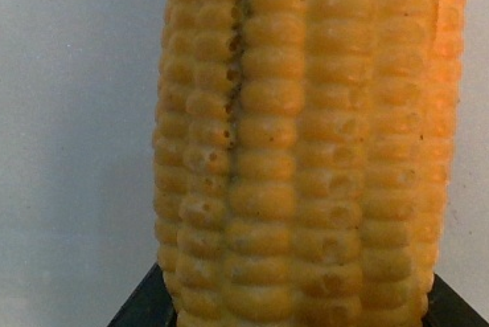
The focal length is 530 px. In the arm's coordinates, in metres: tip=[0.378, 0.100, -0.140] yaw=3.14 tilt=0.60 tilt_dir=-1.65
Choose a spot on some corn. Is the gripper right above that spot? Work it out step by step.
Corn: pixel (313, 24)
Going straight down, the gripper lands at: (283, 247)
Gap right in the image ≈ -0.002 m
Gap up in the image ≈ 0.032 m
Image right, in the arm's axes = (cos(yaw), sin(yaw)) = (cos(3.14), sin(3.14)) = (-1.000, 0.002)
Image up, in the arm's axes = (-sin(yaw), cos(yaw)) = (-0.002, -1.000)
Move = gap right · image right + gap up · image up = -0.002 · (-1.000, 0.002) + 0.032 · (-0.002, -1.000) = (0.002, -0.032) m
Target = tip + move = (0.378, 0.100) + (0.002, -0.032) = (0.380, 0.068) m
Distance to move = √(0.002² + (-0.032)²) = 0.032 m
Lined up (within 0.02 m)? 0.032 ≥ 0.02, so no
